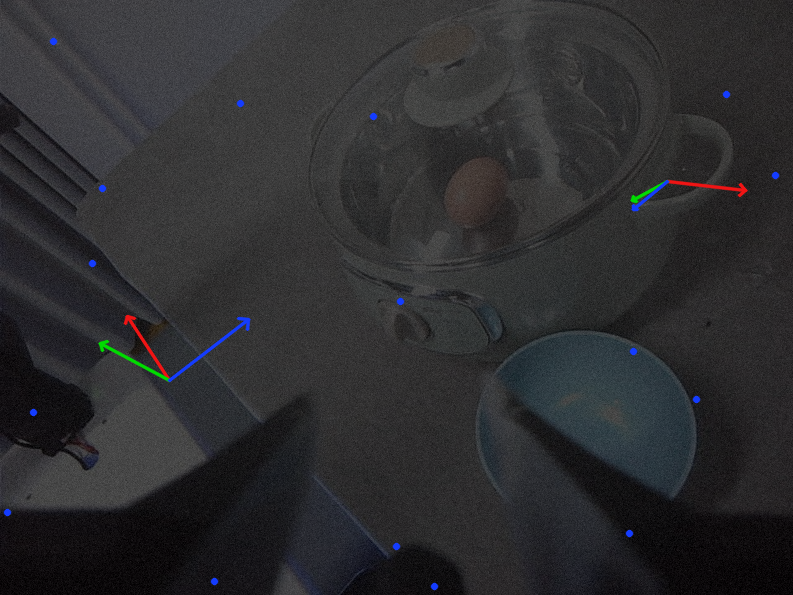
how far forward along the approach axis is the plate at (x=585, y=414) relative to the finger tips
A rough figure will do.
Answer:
8 inches.
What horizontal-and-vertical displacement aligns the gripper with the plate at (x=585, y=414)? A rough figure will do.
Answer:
5 inches to the right and 5 inches down.
